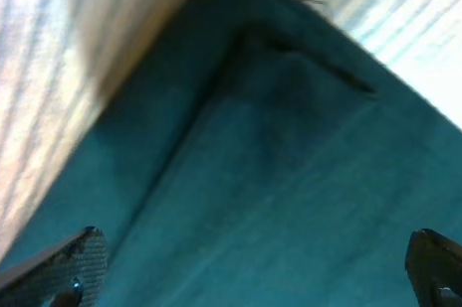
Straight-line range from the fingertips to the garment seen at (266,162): 75 millimeters.
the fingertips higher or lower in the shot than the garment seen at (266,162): Lower.
